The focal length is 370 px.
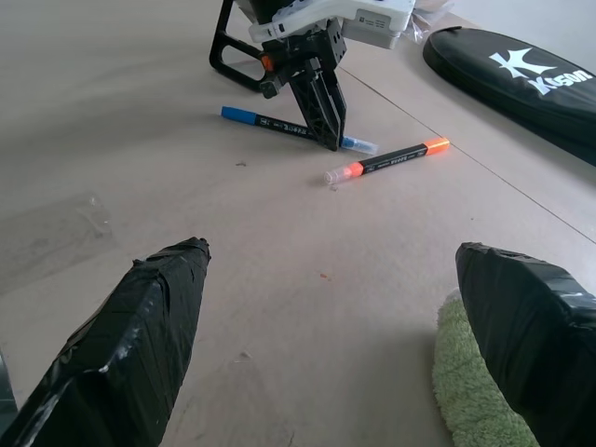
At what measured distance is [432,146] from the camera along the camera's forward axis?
1.023ft

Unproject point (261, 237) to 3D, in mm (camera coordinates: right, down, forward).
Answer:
(-19, 9, 229)

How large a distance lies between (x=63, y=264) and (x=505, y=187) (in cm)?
32.3

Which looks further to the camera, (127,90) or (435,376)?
(127,90)

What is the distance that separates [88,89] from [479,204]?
0.332 metres

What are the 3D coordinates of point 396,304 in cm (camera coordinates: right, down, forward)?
(6.0, 4.7, 21.1)

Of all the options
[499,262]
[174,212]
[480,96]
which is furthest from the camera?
[480,96]

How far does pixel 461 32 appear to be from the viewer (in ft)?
1.546

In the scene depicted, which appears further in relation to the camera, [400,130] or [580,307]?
[400,130]

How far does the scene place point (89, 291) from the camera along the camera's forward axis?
0.191 m

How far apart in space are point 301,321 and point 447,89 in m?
0.339

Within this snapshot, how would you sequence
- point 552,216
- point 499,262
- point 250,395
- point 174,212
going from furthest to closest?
point 552,216, point 174,212, point 250,395, point 499,262

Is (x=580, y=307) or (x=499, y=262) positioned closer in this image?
(x=580, y=307)

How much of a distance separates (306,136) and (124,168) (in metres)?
0.141

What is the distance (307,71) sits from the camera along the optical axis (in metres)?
0.259

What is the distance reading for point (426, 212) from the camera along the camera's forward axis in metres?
0.265

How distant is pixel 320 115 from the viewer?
27.8 cm

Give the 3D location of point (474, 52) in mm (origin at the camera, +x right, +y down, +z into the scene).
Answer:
(211, -197, 416)

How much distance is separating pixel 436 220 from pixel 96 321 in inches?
9.54

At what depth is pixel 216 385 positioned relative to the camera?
169mm

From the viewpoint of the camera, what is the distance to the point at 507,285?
7.7 centimetres

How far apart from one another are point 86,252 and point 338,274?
0.478ft

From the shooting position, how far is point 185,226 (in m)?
0.227
